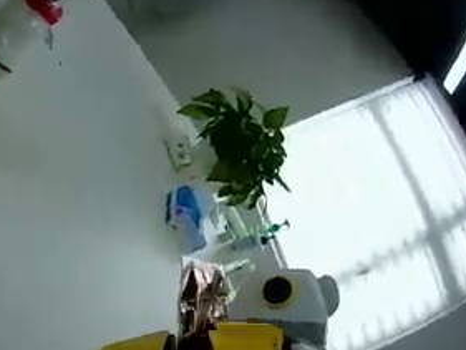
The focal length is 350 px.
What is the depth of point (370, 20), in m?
2.543
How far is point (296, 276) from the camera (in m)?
0.247
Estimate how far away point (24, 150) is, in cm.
35.5
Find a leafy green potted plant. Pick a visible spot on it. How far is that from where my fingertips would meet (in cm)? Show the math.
Where the fingertips would meet: at (176, 308), depth ≈ 12.4 cm
Leafy green potted plant: at (241, 138), depth ≈ 100.2 cm
Forward = object depth - fingertip depth = 100.2 - 12.4 = 87.8 cm
Right of the fingertips ≈ 17.1 cm
Down from the fingertips ≈ -15.2 cm
Distance = √(forward² + right² + down²) = √(87.8² + 17.1² + (-15.2)²) = 90.7 cm
